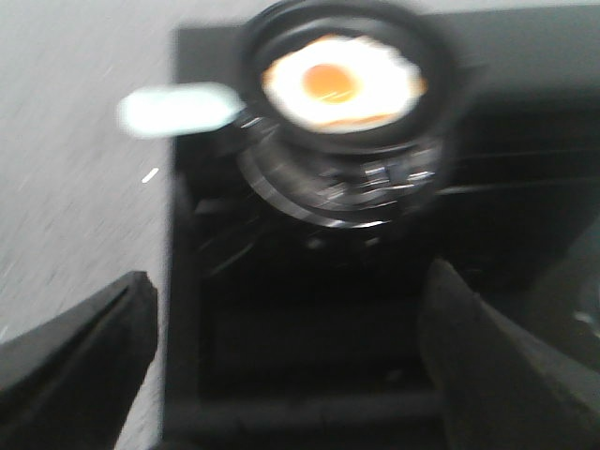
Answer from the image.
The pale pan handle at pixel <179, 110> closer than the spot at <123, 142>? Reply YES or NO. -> YES
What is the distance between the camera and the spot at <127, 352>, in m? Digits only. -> 0.093
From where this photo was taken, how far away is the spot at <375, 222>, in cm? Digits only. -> 35.1
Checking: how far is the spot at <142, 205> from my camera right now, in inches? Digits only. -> 14.1
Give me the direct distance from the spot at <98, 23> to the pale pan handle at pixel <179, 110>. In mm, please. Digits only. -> 282
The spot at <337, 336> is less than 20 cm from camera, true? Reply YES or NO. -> NO
